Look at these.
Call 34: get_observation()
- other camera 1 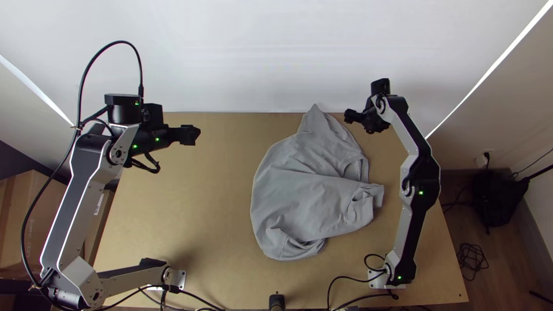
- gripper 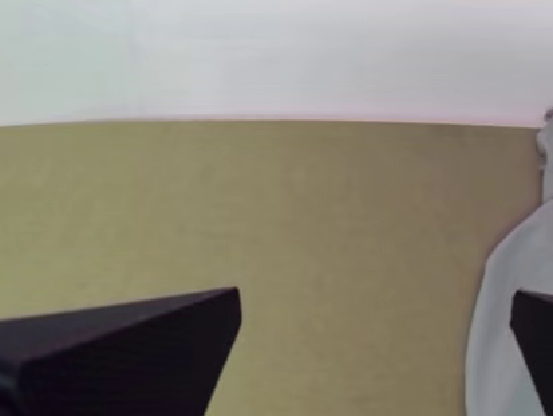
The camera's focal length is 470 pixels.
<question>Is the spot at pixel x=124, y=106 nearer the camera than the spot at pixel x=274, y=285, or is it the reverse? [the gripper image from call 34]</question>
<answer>The spot at pixel x=274, y=285.</answer>
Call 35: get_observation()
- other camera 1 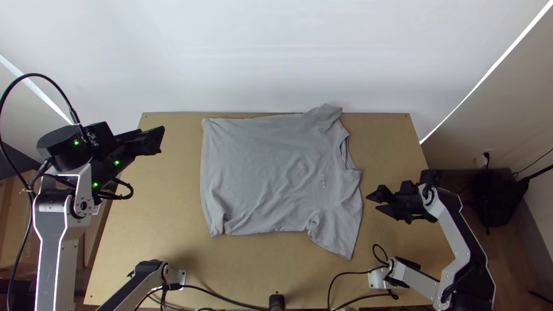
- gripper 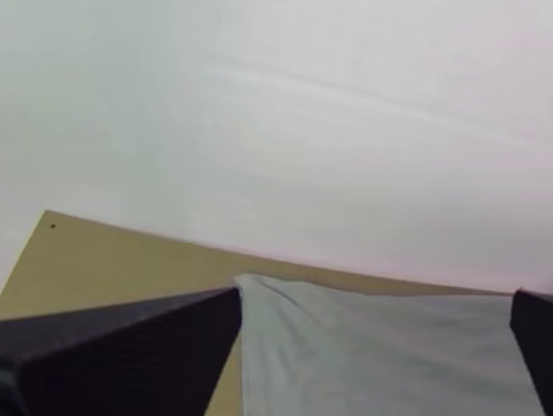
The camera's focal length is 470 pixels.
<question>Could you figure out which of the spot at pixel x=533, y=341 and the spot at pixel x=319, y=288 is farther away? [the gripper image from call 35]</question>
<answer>The spot at pixel x=319, y=288.</answer>
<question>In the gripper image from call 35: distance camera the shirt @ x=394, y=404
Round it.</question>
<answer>47 cm.</answer>
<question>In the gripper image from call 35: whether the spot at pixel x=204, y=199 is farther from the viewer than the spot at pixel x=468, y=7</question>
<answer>Yep.</answer>
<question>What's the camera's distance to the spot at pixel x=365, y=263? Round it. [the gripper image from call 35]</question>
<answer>63 cm.</answer>
